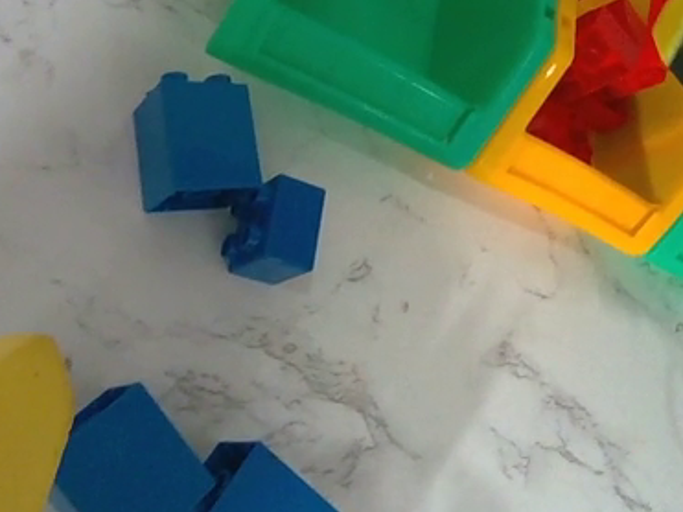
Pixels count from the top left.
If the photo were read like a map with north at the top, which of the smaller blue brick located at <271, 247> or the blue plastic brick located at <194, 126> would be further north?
the blue plastic brick
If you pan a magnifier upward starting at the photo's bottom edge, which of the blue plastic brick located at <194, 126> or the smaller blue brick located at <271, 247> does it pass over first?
the smaller blue brick
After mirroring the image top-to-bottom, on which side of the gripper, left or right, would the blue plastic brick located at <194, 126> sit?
left
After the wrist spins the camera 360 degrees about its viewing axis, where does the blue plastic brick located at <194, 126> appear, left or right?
left
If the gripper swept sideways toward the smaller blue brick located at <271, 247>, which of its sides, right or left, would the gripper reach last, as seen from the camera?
left
